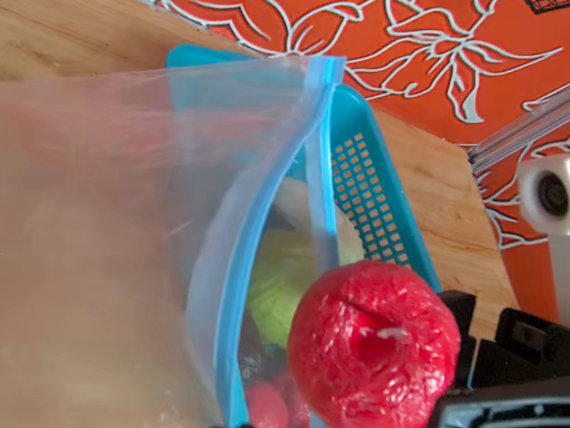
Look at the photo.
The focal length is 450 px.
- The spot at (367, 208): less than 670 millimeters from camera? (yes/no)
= yes
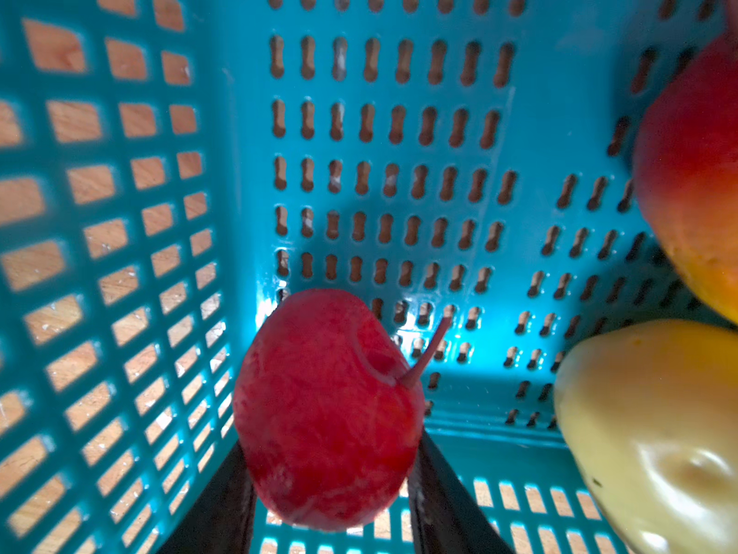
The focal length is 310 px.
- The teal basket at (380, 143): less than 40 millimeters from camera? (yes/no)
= no
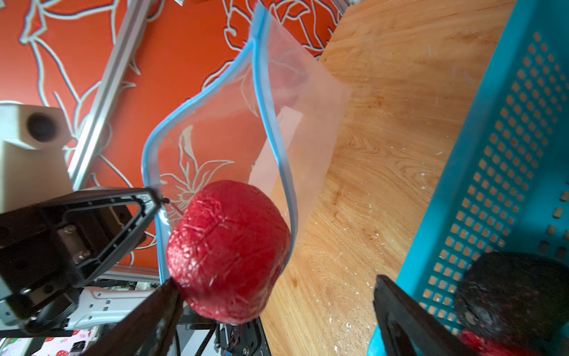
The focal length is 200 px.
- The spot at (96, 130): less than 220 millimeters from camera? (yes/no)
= no
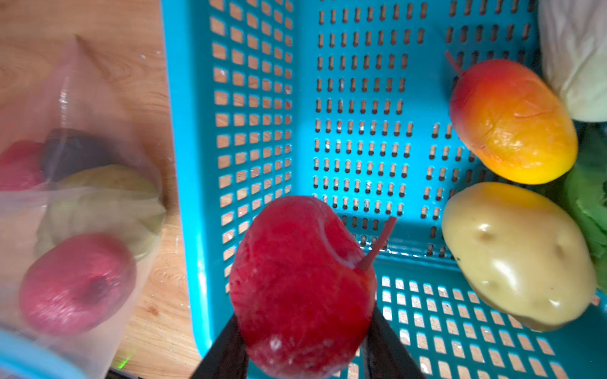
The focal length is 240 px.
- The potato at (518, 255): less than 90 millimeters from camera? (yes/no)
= no
